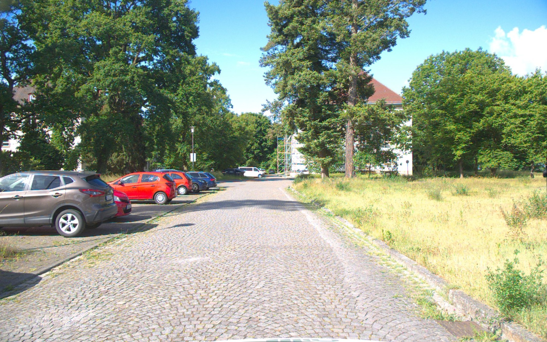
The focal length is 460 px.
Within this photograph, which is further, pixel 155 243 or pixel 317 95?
pixel 317 95

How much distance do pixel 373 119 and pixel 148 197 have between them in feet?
76.1

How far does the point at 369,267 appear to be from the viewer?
7.64 metres

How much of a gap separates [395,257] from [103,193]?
7521 millimetres

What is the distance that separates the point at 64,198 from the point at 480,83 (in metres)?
44.5

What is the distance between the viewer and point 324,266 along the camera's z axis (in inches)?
295

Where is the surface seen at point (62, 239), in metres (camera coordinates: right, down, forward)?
(-5.26, 1.66, 11.25)

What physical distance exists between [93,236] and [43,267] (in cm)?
386

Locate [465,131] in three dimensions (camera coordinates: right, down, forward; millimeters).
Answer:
(19747, -3706, 48394)

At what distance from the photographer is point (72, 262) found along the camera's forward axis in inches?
337

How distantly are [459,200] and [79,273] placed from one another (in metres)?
17.7

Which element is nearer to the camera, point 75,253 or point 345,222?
point 75,253

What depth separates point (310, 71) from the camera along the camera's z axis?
4343 cm

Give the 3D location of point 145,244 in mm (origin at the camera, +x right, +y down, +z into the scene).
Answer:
(-2937, 1596, 10177)

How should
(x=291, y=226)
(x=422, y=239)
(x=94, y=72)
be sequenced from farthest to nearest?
(x=94, y=72)
(x=291, y=226)
(x=422, y=239)

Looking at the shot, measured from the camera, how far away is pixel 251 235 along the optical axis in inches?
430

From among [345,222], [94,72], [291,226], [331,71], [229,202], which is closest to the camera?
[291,226]

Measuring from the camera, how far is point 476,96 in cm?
4731

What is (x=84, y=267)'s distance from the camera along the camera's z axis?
26.3ft

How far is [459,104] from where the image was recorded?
4887cm

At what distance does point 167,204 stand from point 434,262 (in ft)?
56.2

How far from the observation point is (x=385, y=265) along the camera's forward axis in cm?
797

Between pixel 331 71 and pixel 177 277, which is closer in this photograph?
pixel 177 277
